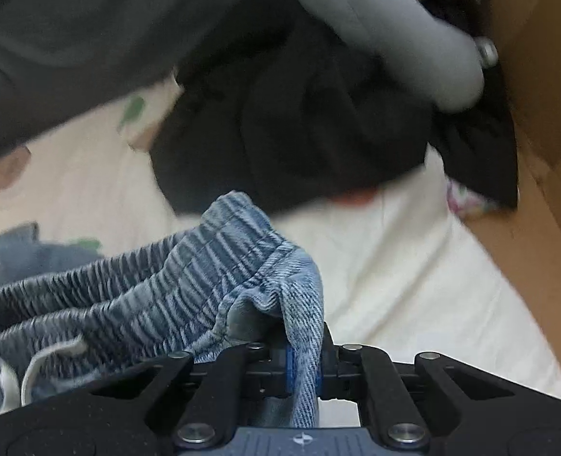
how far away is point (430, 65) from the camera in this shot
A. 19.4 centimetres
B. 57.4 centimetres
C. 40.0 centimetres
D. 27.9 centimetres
D
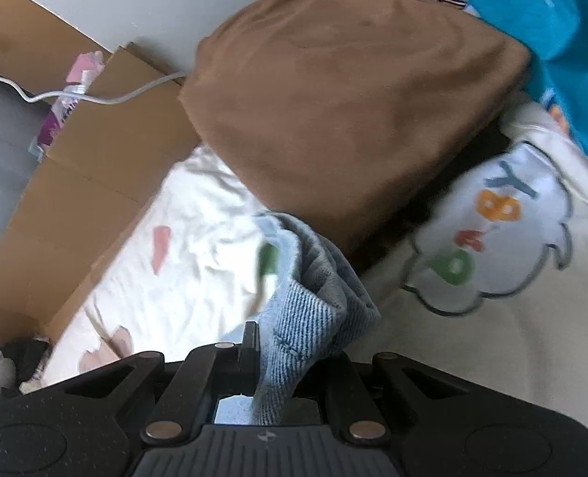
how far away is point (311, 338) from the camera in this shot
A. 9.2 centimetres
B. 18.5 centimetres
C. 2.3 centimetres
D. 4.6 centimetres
A
